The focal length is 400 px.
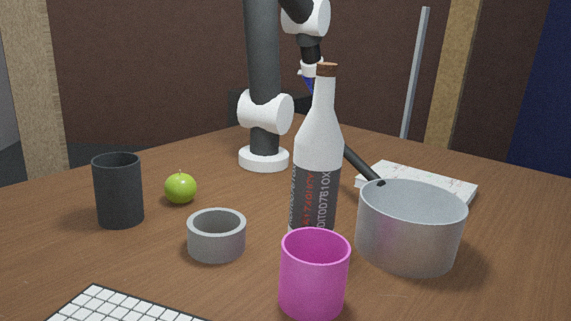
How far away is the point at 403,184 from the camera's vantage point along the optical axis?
0.735 meters

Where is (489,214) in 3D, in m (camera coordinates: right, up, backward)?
(0.421, -0.112, -0.832)

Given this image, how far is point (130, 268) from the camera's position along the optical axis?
0.591 metres

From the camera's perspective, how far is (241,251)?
638 mm

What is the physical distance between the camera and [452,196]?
2.244ft

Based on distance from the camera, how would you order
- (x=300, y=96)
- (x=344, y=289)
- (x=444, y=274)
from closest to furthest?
(x=344, y=289) < (x=444, y=274) < (x=300, y=96)

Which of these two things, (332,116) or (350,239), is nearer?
(332,116)

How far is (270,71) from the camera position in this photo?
2.905ft

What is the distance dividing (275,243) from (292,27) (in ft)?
2.057

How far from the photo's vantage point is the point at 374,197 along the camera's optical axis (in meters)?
0.731

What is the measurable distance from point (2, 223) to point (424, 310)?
0.693m

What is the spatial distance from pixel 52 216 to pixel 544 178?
1.143m

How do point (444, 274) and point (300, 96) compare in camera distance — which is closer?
point (444, 274)

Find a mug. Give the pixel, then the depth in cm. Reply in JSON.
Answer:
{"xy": [313, 282], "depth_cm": 48.8}

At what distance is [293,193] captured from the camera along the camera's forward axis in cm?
63.0

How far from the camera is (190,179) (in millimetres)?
779

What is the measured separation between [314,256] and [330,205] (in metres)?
0.087

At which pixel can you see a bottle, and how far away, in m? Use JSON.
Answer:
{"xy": [317, 159], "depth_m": 0.587}

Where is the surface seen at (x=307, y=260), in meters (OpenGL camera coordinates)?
(0.032, -0.145, -0.579)
